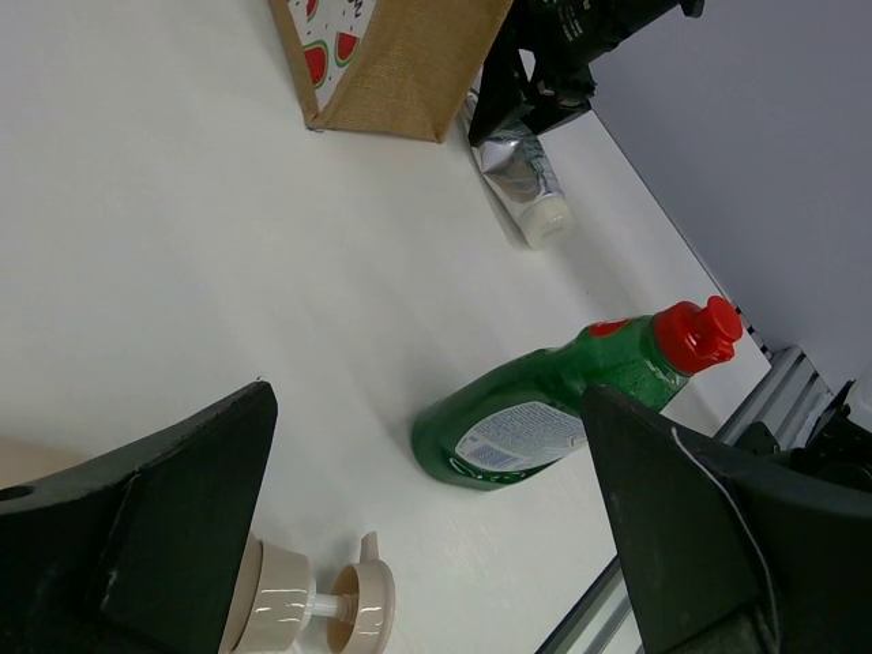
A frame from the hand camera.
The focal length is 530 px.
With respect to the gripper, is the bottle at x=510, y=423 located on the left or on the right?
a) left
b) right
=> b
